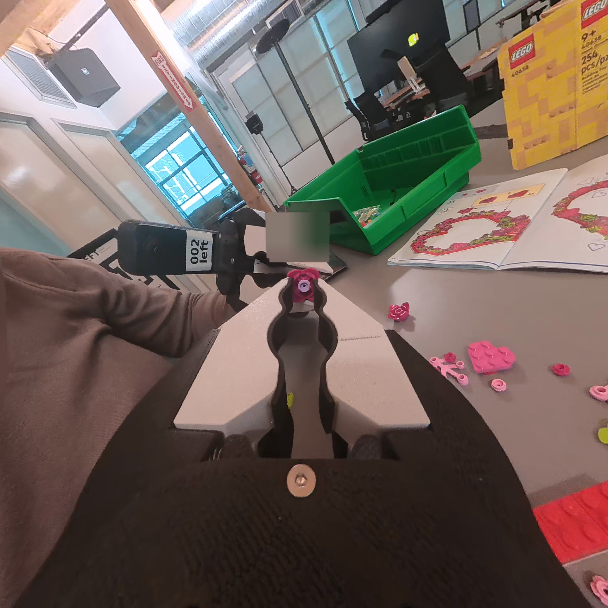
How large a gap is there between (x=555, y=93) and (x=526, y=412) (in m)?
0.35

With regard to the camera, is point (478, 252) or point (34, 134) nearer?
point (478, 252)

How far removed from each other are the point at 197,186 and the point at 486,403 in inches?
218.80

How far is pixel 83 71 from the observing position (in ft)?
9.75

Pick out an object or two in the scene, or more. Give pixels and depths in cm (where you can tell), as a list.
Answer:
- green bin (395, 194)
- red plate (572, 520): 10.3 cm
- yellow box (552, 98): 28.2 cm
- pink heart plate (490, 357): 17.3 cm
- open instruction booklet (526, 237): 23.9 cm

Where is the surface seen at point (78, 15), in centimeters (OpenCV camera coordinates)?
(-258.0, -330.0, 291.6)

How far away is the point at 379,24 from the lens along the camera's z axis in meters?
4.24

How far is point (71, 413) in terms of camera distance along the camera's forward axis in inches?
8.78

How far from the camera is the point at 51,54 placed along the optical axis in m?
2.87

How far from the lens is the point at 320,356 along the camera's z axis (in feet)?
0.91

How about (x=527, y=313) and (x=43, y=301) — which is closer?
(x=527, y=313)

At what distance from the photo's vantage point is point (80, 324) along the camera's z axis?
287 mm

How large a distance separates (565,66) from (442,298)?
279 mm

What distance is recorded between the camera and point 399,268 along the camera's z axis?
0.32 m

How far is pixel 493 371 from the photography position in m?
0.17

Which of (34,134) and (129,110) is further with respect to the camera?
(129,110)

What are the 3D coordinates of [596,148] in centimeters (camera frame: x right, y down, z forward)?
(32.7, -17.4, 28.6)

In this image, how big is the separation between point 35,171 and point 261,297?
3225 mm
